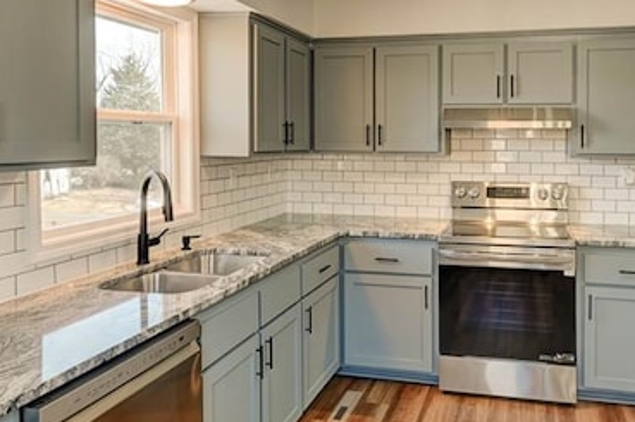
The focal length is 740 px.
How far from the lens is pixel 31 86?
2046mm

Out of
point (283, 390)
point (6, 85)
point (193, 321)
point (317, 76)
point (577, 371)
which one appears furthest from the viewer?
point (317, 76)

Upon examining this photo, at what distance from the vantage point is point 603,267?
3.87m

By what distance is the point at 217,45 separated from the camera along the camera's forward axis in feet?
12.4

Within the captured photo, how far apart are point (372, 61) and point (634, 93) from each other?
1.52 m

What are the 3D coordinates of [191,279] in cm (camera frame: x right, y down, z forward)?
(-51, 28, 298)

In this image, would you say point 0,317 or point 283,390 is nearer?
point 0,317

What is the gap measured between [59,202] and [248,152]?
119 centimetres

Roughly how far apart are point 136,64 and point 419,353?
220 centimetres

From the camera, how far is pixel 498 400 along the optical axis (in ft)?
13.1

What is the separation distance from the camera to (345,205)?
4.99m

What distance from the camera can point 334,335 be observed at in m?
4.17

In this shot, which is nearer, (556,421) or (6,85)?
(6,85)

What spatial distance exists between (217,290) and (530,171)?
274 cm

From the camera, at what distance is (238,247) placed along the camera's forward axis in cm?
353

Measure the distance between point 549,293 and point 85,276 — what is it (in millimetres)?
2355

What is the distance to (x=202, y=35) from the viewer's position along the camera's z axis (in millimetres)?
3810

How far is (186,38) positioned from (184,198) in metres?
0.80

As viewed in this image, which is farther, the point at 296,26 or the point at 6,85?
the point at 296,26

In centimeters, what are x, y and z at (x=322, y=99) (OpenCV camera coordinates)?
(3, -70, 466)

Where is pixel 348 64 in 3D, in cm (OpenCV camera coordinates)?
(19, -91, 462)

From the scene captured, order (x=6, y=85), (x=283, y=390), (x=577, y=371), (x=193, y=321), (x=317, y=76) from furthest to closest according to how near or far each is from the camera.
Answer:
(x=317, y=76), (x=577, y=371), (x=283, y=390), (x=193, y=321), (x=6, y=85)

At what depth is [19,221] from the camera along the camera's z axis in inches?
98.2
